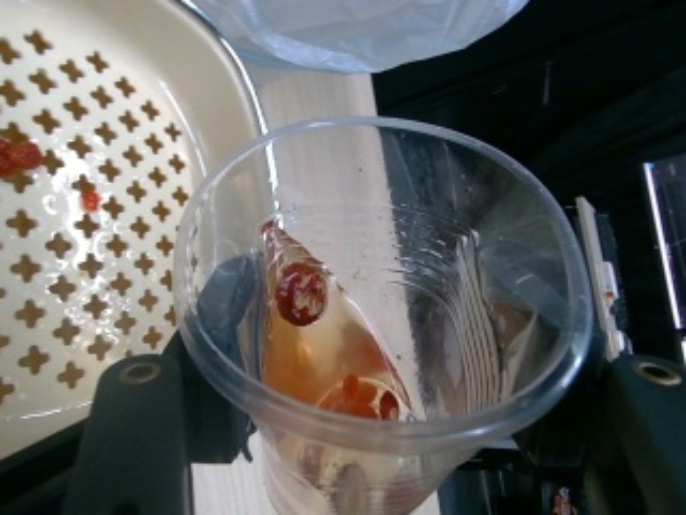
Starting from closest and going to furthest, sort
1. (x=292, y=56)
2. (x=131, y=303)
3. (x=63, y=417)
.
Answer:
(x=63, y=417) < (x=131, y=303) < (x=292, y=56)

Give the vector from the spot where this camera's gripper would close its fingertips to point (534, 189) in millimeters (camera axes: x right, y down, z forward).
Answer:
(37, -21, -11)

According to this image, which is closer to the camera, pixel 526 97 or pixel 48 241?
pixel 48 241

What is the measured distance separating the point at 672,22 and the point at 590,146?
57.0cm

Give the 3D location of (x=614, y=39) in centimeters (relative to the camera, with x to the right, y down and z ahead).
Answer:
(88.5, -71.1, 154.4)

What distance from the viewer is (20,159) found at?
12.3 centimetres

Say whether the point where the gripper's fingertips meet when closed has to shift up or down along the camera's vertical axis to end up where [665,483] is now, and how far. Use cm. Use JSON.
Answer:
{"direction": "down", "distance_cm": 1.8}

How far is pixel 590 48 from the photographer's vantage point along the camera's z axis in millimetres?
1564

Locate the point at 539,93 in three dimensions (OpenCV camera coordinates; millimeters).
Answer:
(730, -612, 1758)

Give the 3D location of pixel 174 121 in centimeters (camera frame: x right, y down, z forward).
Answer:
(-6.4, -5.2, 17.5)

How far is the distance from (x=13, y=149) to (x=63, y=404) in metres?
0.071

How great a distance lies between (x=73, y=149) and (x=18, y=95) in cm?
2.0

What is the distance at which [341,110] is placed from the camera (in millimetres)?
502

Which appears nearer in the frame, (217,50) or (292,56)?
(217,50)

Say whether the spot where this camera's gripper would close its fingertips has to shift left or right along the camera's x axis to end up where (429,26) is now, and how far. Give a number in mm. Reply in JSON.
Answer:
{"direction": "right", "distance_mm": 46}

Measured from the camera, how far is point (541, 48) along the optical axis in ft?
5.093

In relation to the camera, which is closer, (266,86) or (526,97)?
(266,86)

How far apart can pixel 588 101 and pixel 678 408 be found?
217.7 centimetres

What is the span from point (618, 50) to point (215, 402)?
195.0cm

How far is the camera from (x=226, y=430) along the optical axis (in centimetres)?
7.5

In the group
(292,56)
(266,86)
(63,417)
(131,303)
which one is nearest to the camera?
(63,417)

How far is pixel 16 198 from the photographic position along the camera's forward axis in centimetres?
12.4

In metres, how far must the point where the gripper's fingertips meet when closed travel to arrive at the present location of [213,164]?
0.099

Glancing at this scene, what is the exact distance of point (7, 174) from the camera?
0.399 ft

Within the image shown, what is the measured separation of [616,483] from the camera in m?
0.067

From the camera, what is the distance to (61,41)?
141mm

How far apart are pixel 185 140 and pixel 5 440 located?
114 millimetres
